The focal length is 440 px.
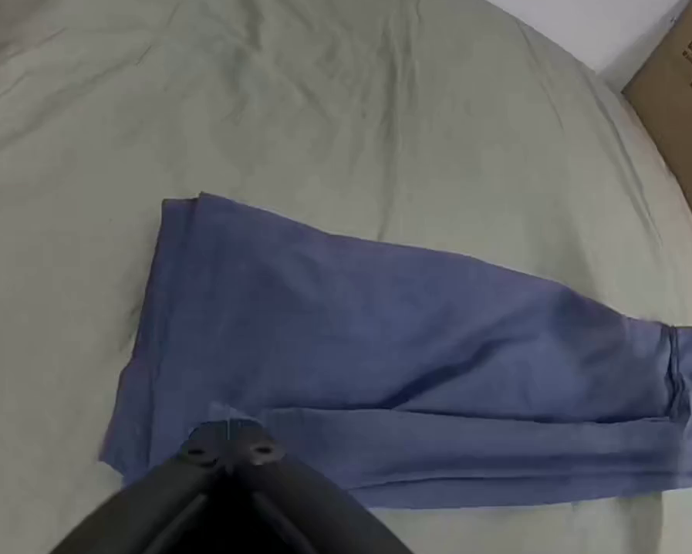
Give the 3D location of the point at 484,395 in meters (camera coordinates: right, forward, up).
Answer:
(0.090, 0.269, -0.074)

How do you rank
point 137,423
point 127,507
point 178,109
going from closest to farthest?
point 127,507, point 137,423, point 178,109

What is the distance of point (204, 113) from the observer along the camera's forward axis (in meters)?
0.289

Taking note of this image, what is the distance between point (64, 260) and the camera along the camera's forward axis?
0.627ft

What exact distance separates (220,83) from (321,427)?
26.2 cm

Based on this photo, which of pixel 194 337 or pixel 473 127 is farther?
pixel 473 127

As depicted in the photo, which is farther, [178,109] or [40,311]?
[178,109]

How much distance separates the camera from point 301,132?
32.1 cm

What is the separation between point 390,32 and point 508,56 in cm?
30.6

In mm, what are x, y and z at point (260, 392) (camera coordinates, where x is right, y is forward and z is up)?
(-40, 209, -57)

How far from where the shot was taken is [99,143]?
0.774 feet

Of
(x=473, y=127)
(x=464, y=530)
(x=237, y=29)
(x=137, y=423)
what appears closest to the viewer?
(x=137, y=423)

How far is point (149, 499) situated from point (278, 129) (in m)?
0.287

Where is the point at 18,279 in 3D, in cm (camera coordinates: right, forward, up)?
(-15.9, 17.4, -0.4)

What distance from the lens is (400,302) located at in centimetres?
27.0

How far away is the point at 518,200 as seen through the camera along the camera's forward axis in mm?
419

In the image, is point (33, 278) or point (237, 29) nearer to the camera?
point (33, 278)

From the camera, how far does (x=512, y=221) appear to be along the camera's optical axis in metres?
0.394

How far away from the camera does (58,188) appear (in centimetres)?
20.8

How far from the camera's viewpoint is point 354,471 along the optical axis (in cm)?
21.1

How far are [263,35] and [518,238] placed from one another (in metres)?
0.305

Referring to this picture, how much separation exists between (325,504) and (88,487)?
0.135 m

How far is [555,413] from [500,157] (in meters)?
0.271
